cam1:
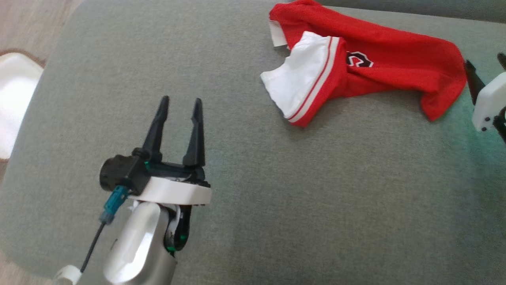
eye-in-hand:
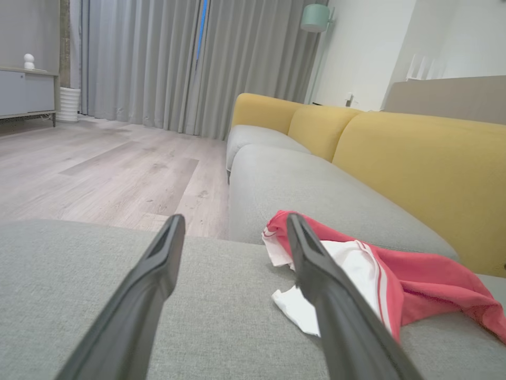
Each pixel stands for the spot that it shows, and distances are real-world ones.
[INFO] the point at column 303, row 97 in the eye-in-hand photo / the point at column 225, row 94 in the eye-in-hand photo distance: 1.03 m
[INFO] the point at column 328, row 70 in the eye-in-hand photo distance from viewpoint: 2.85 m
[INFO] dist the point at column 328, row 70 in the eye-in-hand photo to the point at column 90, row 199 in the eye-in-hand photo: 2.65 m
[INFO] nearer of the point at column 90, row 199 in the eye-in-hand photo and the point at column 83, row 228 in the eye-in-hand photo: the point at column 83, row 228 in the eye-in-hand photo
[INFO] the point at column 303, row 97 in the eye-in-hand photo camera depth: 3.50 m
